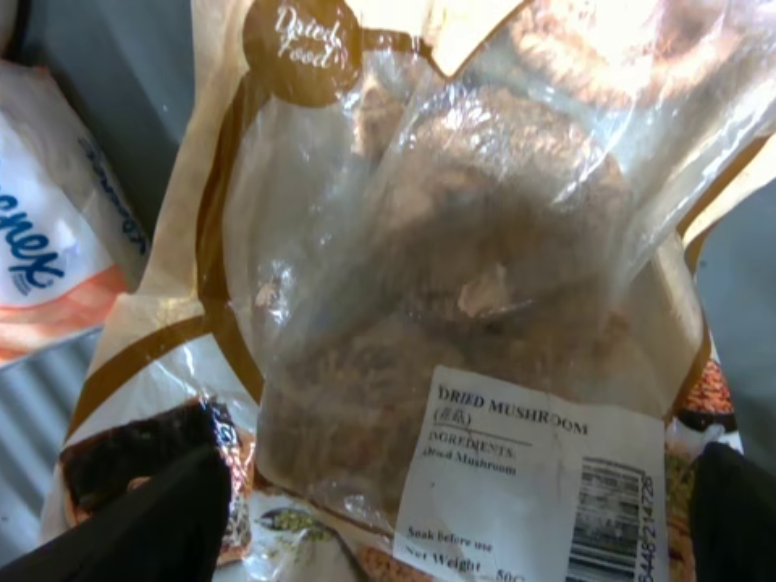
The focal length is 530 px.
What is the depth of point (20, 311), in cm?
9.6
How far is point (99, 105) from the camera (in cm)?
11.2
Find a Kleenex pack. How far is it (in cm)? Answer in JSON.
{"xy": [5, 227], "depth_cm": 9.2}
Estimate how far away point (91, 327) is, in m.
0.101
